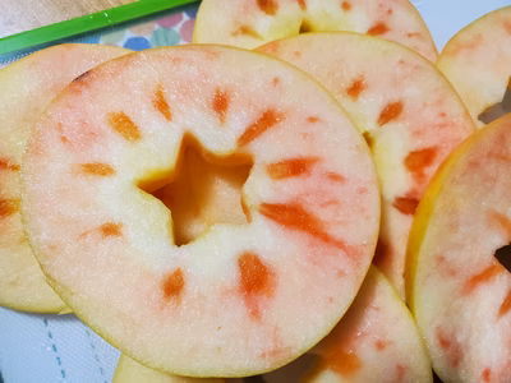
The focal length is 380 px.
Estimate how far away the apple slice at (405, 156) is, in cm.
10.9
